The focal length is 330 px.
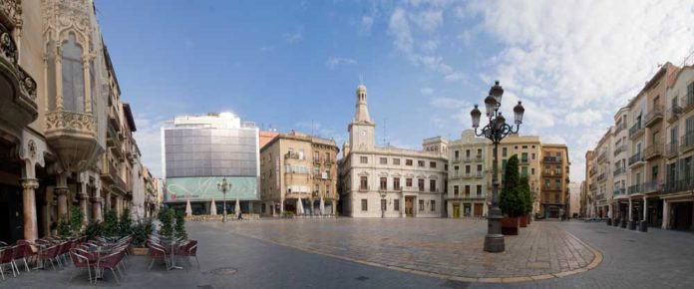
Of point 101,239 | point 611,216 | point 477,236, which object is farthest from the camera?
point 611,216

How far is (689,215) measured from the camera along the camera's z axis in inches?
985

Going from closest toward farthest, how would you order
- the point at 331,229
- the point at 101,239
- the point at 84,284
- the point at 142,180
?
1. the point at 84,284
2. the point at 101,239
3. the point at 331,229
4. the point at 142,180

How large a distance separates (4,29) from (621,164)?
50.9m

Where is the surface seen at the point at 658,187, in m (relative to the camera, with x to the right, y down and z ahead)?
(25.64, 3.57, 27.47)

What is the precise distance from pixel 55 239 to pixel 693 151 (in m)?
34.8

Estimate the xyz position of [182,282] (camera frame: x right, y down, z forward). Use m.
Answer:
(-3.84, 3.23, 7.82)

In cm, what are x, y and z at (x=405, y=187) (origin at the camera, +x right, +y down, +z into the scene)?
(1027, 763, 5875)

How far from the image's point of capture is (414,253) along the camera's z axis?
11828 millimetres

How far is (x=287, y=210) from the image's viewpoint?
183 ft

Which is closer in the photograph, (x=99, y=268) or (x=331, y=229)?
(x=99, y=268)

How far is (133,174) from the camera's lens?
41188 mm

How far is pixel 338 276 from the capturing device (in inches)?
335

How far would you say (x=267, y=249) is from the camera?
13289mm

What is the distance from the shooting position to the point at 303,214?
2071 inches

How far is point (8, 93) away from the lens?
789 cm

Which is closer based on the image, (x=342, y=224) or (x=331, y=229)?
(x=331, y=229)

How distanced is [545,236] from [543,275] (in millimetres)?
12044

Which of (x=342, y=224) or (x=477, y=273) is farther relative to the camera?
(x=342, y=224)

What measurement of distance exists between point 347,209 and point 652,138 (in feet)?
142

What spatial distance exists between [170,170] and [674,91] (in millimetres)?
65377

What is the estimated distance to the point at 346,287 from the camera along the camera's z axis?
7469mm

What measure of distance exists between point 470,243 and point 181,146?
183 ft
